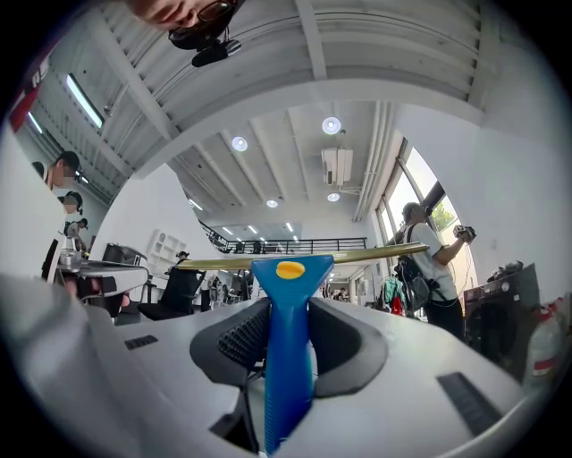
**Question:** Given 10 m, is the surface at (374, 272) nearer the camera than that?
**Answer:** Yes

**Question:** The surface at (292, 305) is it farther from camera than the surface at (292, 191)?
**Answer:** No

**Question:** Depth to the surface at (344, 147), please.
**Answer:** 4.50 m

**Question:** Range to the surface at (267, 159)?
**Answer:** 5.66 m

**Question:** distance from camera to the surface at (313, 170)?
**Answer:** 5.99 m

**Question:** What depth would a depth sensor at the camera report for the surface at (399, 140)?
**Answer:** 2.84 m

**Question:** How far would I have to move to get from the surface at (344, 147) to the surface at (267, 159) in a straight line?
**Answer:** 3.31 m

